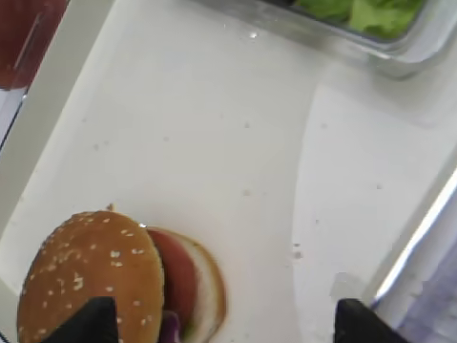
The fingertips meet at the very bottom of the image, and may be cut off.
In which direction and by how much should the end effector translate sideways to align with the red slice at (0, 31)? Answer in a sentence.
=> The horizontal offset in the image from the tool tip to the red slice at (0, 31) is 137 millimetres to the left.
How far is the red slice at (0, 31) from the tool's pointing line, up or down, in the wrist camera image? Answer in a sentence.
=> In the wrist view, the vertical jog that puts the tool tip in line with the red slice at (0, 31) is 68 millimetres up.
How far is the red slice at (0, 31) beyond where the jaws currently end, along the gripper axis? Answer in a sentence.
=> The forward distance from the fingertips along the gripper's axis to the red slice at (0, 31) is 209 millimetres.
